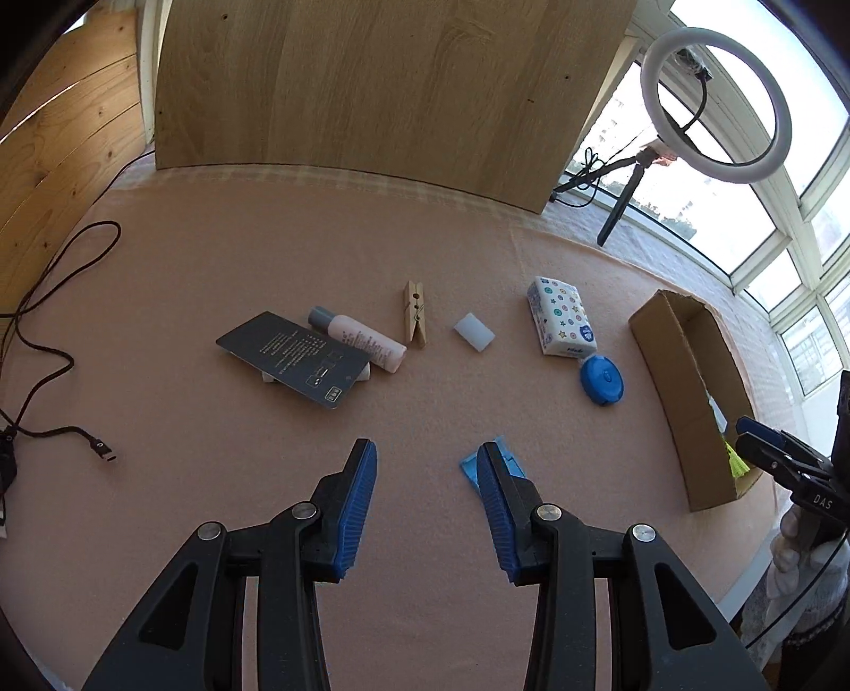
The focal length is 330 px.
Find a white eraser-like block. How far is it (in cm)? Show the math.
Pixel: (474, 331)
Edge pixels: (460, 319), (488, 345)
Size in pixels = √((488 - 460)² + (345 - 319)²) = 38 px
True size ≈ 3.0 cm
Distance from the camera = focal length · true size / size in pixels = 330 · 3.0 / 38 = 26.1 cm
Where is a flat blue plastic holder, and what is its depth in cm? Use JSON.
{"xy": [468, 466], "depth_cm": 20.8}
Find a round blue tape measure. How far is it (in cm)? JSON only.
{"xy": [602, 379], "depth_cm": 27.2}
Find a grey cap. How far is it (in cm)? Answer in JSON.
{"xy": [321, 318], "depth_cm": 21.7}
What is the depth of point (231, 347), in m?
0.186
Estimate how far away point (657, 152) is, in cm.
33.7
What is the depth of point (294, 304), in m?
0.232
